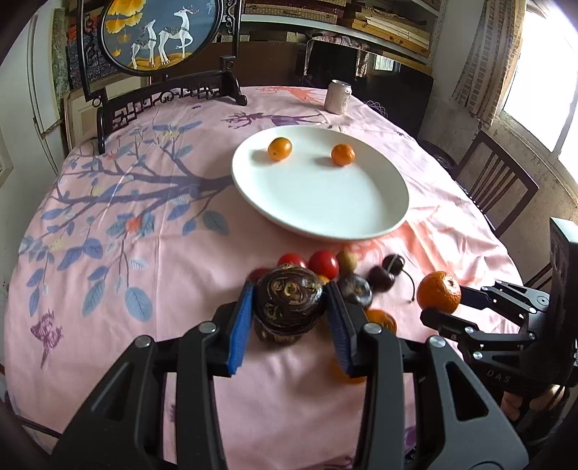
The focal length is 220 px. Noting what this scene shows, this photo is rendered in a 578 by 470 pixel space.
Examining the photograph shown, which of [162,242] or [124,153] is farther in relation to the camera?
[124,153]

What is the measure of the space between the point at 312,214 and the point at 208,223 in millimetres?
125

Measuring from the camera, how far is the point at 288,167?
0.33m

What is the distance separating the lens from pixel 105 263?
0.623ft

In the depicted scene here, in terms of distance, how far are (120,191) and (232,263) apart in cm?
22.6

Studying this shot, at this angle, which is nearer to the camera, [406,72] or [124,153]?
[124,153]

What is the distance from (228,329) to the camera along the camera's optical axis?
0.07 meters

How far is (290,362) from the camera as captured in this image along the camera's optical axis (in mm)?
164

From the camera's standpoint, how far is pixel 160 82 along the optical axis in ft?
1.23

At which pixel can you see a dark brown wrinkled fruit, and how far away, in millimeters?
(288, 302), 106 millimeters

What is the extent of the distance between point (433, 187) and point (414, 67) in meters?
1.38

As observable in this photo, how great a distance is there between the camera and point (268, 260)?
228 millimetres

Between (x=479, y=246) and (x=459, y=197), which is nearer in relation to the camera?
(x=479, y=246)

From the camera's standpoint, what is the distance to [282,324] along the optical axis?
105 mm

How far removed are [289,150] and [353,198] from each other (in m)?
0.12

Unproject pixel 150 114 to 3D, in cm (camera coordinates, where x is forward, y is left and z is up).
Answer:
(43.2, 35.4, 29.4)

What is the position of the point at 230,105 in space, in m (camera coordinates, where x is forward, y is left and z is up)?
(0.490, 0.150, 0.315)

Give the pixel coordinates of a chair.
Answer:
(498, 184)

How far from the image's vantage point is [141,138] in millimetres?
361
